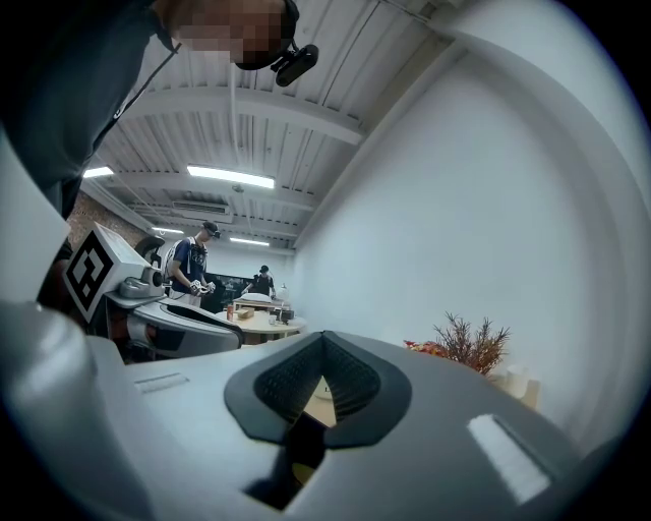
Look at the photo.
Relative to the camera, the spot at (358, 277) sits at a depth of 5 feet.
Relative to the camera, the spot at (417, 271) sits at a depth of 3 feet.
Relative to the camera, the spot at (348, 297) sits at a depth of 5 feet.
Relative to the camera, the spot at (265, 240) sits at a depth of 17 feet.
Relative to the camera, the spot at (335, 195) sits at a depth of 8 feet.
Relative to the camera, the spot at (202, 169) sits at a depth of 5 feet.
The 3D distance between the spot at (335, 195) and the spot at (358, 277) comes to 5 feet.
